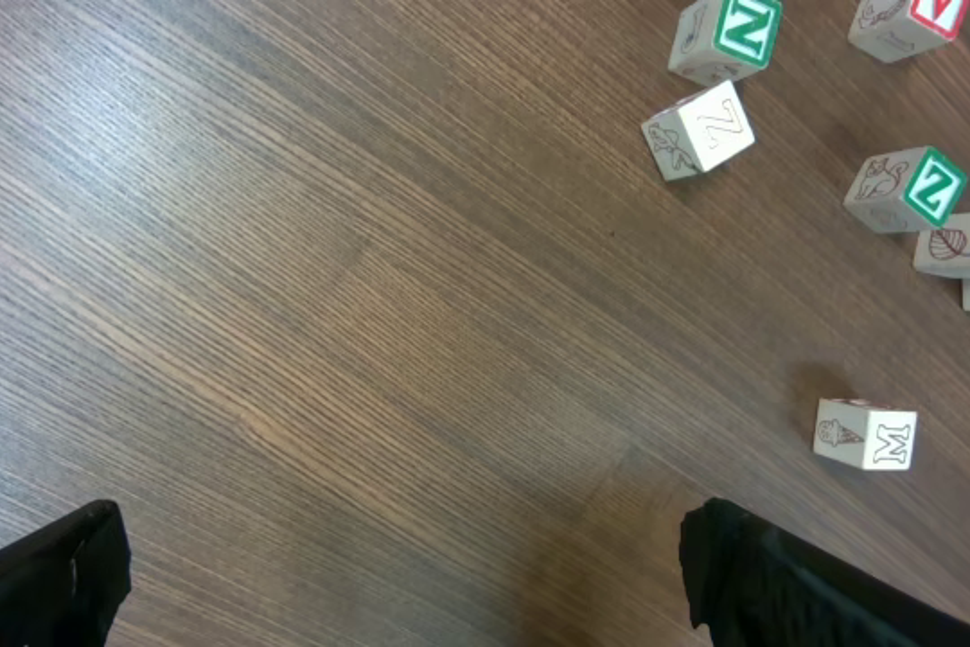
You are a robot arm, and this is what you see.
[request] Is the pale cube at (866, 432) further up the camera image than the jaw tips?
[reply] Yes.
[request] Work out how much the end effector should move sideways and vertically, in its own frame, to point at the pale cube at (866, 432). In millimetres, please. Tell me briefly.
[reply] Go 223 millimeters right and 100 millimeters down.
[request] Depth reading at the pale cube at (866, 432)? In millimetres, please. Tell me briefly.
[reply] It's about 284 millimeters away.
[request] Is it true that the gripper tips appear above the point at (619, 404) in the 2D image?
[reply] No.
